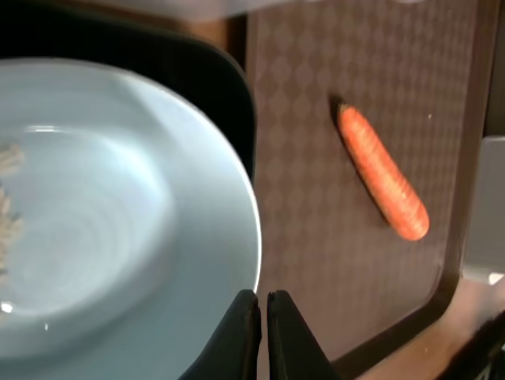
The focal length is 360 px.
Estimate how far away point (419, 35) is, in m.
0.27
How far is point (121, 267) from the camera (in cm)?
14.4
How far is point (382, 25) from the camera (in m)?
0.24
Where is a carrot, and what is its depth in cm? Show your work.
Pixel: (396, 197)
Edges: (365, 182), (394, 163)
Apparent size = √((394 - 365)² + (182 - 163)²) = 35 px
Physical size ≈ 2.2 cm
Depth = focal length · physical size / apparent size = 360 · 2.2 / 35 = 22.6 cm
